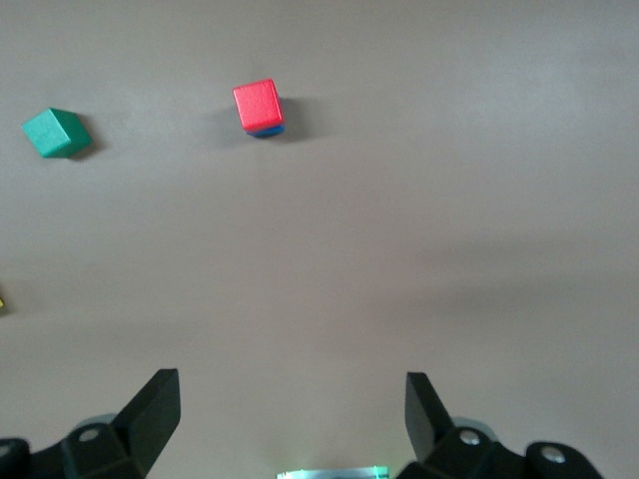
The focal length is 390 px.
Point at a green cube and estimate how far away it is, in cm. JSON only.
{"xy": [56, 132], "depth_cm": 50.6}
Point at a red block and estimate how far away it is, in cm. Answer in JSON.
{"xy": [256, 99], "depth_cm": 46.1}
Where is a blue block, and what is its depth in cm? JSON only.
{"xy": [276, 130], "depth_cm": 52.2}
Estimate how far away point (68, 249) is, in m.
0.590
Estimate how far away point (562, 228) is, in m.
0.587
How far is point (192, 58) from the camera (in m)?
0.538
